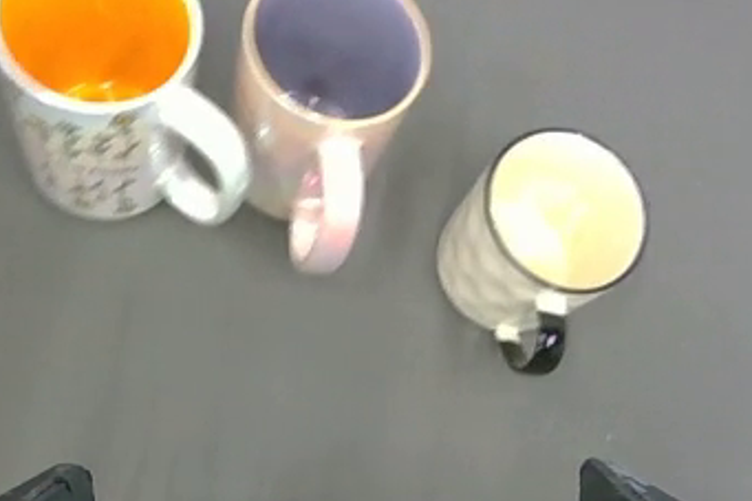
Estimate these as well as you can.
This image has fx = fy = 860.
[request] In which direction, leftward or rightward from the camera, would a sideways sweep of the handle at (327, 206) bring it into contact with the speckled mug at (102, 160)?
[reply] Leftward.
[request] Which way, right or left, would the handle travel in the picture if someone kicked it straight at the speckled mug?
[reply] Left.
